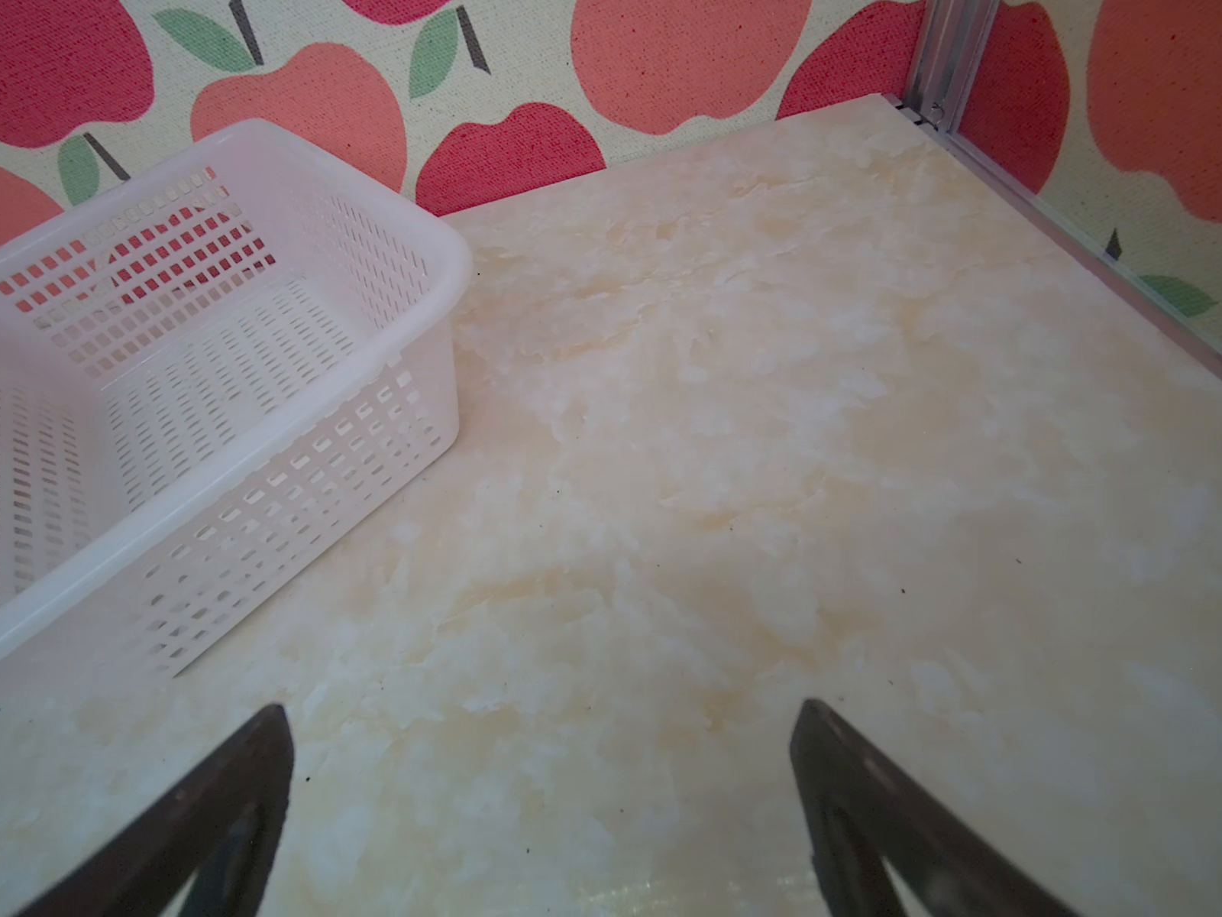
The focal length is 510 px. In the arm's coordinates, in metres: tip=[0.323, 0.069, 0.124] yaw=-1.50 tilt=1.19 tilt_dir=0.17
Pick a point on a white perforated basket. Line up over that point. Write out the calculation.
White perforated basket: pixel (147, 406)
Where the gripper would land: (611, 812)
Gap right in the image ≈ -0.321 m
Gap up in the image ≈ 0.242 m
Image right, in the arm's axes = (cos(yaw), sin(yaw)) = (cos(-1.50), sin(-1.50)) = (0.071, -0.997)
Image up, in the arm's axes = (-sin(yaw), cos(yaw)) = (0.997, 0.071)
Move = gap right * image right + gap up * image up = -0.321 * (0.071, -0.997) + 0.242 * (0.997, 0.071) = (0.218, 0.337) m
Target = tip + move = (0.323, 0.069) + (0.218, 0.337) = (0.541, 0.406) m
Length of the move = sqrt(0.218^2 + 0.337^2) = 0.401 m
Lined up already (within 0.02 m)? 0.401 >= 0.02, so no
